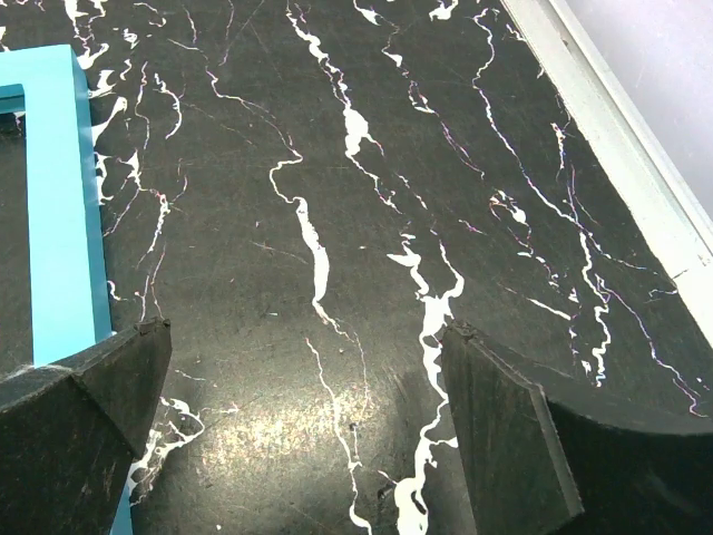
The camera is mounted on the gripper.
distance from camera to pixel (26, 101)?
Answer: 192 millimetres.
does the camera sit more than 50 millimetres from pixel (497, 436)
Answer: Yes.
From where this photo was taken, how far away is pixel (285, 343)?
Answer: 183 millimetres.
